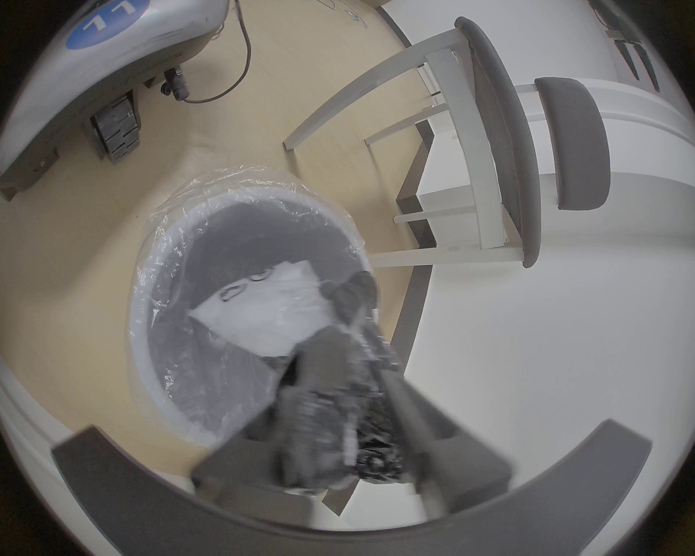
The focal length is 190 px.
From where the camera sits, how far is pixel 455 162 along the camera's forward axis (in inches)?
27.77

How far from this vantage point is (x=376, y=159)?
662 mm

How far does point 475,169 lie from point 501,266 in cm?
58.6

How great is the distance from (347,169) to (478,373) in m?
0.76

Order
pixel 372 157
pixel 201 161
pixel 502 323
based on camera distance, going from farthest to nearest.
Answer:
pixel 372 157 > pixel 502 323 > pixel 201 161

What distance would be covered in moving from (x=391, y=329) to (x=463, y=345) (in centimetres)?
28.0

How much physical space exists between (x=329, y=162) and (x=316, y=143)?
67mm

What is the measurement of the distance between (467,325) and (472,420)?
307 millimetres

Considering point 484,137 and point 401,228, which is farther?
point 401,228

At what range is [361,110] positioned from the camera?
0.60m

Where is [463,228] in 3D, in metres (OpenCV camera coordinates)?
(0.501, -0.219, 0.720)

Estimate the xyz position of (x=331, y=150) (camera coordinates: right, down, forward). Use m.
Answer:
(-0.052, -0.386, 0.495)

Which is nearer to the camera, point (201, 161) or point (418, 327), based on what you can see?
point (201, 161)

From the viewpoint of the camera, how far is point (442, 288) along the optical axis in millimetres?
720

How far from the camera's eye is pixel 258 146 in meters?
0.34

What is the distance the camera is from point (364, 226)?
2.005ft

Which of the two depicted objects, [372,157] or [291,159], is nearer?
[291,159]

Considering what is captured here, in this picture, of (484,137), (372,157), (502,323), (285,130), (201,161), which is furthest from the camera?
(372,157)

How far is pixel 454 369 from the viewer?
20.54 inches

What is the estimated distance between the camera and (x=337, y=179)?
1.692 ft

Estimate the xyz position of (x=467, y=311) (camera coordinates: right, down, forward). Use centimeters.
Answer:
(43.2, 11.7, 60.4)

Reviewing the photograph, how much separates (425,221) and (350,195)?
0.41 meters

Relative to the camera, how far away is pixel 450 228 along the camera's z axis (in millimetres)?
755
